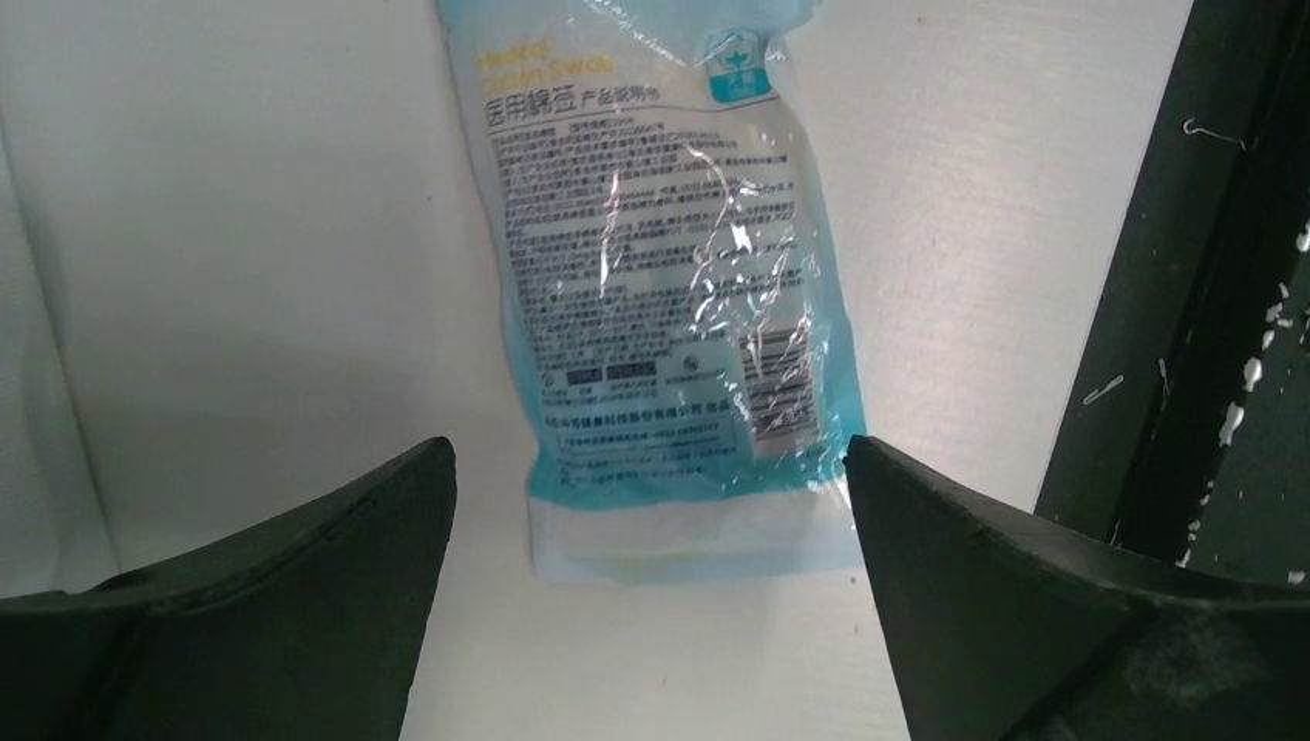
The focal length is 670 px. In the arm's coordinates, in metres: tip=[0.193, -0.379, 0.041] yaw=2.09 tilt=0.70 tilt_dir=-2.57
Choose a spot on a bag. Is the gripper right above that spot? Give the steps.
Bag: pixel (680, 328)
Going straight down, the gripper lands at: (653, 437)
Error right in the image ≈ 0.006 m
Error up in the image ≈ 0.027 m
Image right, in the arm's axes = (cos(yaw), sin(yaw)) = (cos(2.09), sin(2.09)) = (-0.496, 0.868)
Image up, in the arm's axes = (-sin(yaw), cos(yaw)) = (-0.868, -0.496)
Move = error right × image right + error up × image up = 0.006 × (-0.496, 0.868) + 0.027 × (-0.868, -0.496) = (-0.026, -0.008) m
Target = tip + move = (0.193, -0.379) + (-0.026, -0.008) = (0.167, -0.387) m
Distance to move = √((-0.026)² + (-0.008)²) = 0.027 m
Lined up (within 0.02 m)? 0.027 ≥ 0.02, so no
